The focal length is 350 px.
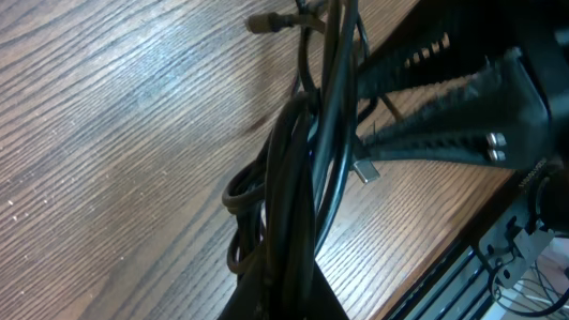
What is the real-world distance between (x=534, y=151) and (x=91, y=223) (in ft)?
0.870

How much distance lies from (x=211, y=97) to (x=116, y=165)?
8.5 centimetres

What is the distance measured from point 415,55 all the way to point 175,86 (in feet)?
0.573

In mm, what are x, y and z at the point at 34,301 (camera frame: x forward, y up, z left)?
(244, -97, 172)

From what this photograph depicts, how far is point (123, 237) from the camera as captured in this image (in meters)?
0.258

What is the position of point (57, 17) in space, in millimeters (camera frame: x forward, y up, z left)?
(232, 96, 153)

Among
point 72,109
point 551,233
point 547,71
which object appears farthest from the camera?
point 551,233

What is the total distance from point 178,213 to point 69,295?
9.3cm

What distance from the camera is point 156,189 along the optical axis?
26.2 cm

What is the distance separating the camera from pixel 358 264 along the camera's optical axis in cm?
32.2

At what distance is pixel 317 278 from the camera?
7.8 centimetres

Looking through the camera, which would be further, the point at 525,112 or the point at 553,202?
the point at 553,202

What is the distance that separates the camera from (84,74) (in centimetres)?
24.0

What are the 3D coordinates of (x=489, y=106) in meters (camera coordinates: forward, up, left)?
(0.114, 0.018, -0.069)

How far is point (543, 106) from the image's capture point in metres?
0.105

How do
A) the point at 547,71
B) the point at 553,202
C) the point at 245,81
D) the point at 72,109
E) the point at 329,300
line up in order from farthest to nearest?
the point at 553,202 > the point at 245,81 > the point at 72,109 > the point at 547,71 > the point at 329,300

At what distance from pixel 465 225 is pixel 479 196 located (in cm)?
3.4

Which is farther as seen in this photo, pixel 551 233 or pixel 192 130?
pixel 551 233

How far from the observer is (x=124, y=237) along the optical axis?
258mm

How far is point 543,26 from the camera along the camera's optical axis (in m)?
0.108

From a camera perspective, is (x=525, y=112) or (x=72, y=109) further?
(x=72, y=109)

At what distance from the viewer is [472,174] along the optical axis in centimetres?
35.5

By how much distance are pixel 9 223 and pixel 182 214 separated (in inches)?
4.39
